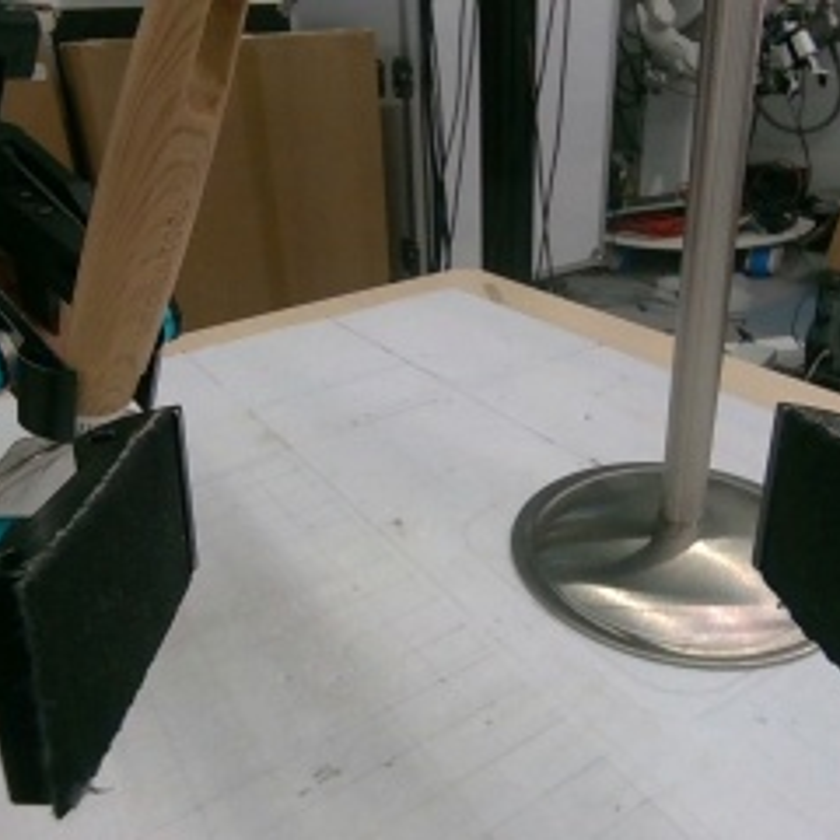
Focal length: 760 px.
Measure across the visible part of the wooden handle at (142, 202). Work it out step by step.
Real size: about 2.0 cm
Opposite edges: (95, 190), (193, 216)
Size in pixels = sqrt((193 - 95)^2 + (216 - 190)^2) = 101 px
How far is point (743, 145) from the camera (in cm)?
26.5
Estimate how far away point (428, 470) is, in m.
0.43
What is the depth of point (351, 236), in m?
2.13
